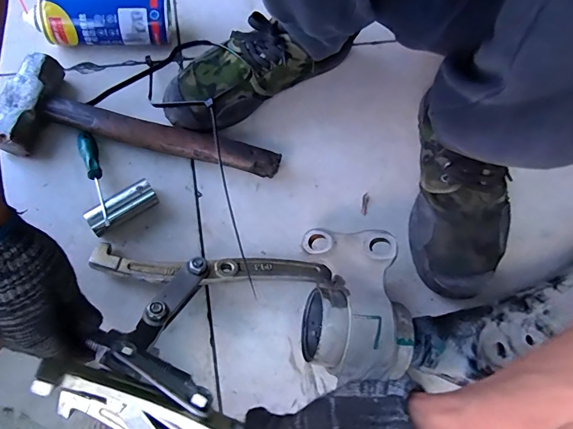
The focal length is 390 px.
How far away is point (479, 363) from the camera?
0.404 metres

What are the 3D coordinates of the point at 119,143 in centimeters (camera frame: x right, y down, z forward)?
(-21.0, -8.9, 46.0)

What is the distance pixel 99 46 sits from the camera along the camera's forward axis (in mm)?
499

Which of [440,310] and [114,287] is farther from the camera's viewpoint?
[440,310]

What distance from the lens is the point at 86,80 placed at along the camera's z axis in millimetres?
487

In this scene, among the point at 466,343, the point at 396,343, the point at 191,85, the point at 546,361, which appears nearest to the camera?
the point at 546,361

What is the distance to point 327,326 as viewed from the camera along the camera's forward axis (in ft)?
1.149

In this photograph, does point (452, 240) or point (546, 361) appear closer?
point (546, 361)

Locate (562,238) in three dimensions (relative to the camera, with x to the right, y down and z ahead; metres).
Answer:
(0.319, 0.027, 0.530)

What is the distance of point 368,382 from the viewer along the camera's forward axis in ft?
0.888

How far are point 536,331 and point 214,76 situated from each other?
0.435 metres

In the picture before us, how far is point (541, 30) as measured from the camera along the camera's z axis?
0.218m

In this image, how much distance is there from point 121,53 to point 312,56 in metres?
0.261

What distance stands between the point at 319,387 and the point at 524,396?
22.6 cm

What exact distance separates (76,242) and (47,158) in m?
0.113

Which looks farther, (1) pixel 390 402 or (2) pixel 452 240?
(2) pixel 452 240

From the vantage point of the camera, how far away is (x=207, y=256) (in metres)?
0.439

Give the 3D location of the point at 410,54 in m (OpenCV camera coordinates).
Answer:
(0.164, -0.221, 0.575)

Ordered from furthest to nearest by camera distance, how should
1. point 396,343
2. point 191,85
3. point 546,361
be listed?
point 191,85 > point 396,343 > point 546,361

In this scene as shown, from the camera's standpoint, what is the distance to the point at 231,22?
1.873ft

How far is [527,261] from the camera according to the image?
51.0 centimetres

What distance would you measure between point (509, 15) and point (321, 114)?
11.80 inches

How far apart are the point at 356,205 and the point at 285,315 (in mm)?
158
